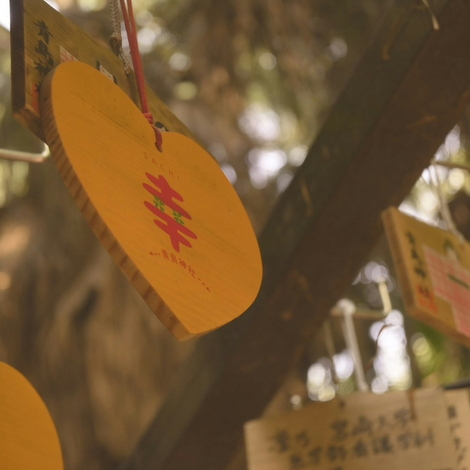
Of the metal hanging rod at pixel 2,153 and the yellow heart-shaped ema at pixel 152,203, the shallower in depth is the yellow heart-shaped ema.
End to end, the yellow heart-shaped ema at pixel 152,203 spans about 10.8cm.
